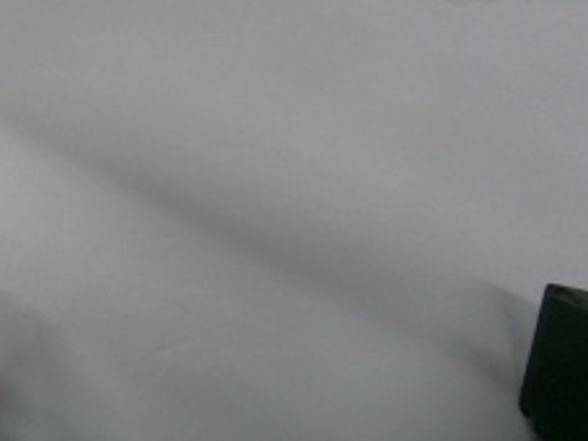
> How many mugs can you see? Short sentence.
There are no mugs in view.
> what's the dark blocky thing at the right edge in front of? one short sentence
It's in front of a plain pale grey surface.
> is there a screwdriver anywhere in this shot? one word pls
No
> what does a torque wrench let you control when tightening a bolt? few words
How much torque is applied
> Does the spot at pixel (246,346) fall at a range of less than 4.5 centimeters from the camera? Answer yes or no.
No
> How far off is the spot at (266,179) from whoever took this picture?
12.3 centimeters
